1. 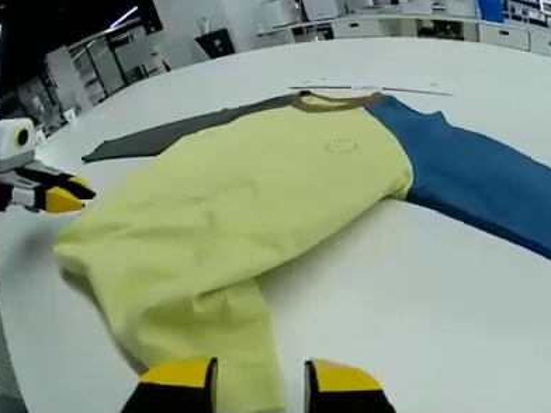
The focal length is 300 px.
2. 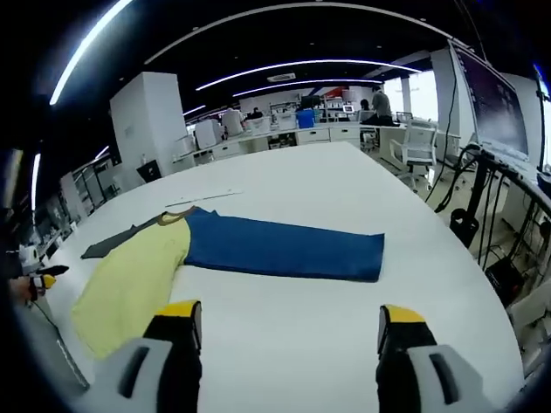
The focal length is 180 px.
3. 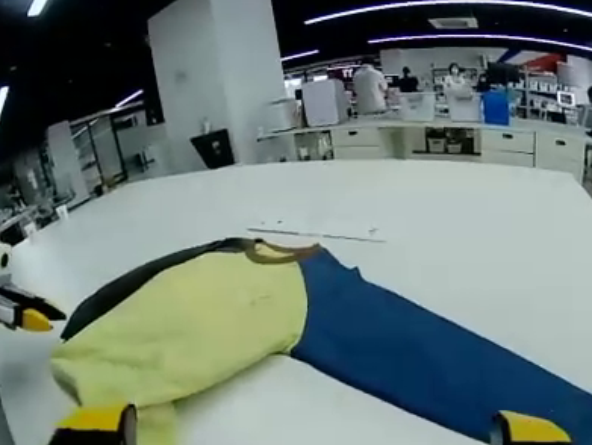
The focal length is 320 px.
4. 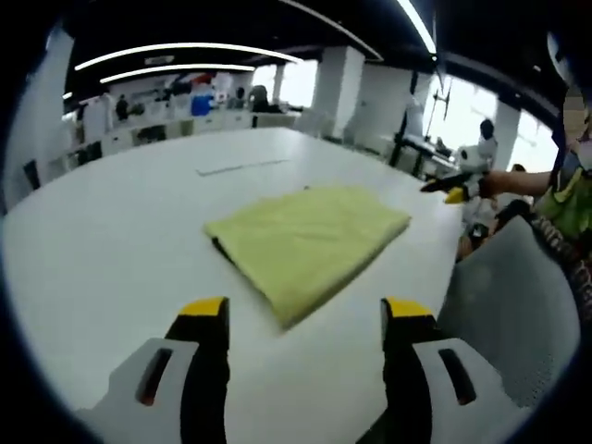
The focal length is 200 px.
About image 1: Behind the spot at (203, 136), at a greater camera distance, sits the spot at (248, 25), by 86.5 inches.
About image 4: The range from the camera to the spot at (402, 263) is 11.4 inches.
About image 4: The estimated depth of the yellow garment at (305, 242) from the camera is 11.8 inches.
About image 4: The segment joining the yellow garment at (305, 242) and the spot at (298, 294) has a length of 3.8 inches.
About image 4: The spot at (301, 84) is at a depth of 183.3 inches.
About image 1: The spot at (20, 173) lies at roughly 11.0 inches from the camera.
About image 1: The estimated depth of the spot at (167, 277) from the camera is 7.4 inches.
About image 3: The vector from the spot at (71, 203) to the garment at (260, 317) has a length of 236.1 inches.
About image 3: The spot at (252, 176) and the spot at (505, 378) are 41.5 inches apart.
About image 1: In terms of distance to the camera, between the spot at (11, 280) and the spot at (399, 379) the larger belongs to the spot at (11, 280).
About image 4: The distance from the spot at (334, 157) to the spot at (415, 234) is 19.9 inches.
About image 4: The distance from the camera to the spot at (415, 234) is 14.6 inches.
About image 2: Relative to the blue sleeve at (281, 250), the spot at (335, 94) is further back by 197.9 inches.
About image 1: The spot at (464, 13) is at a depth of 59.8 inches.
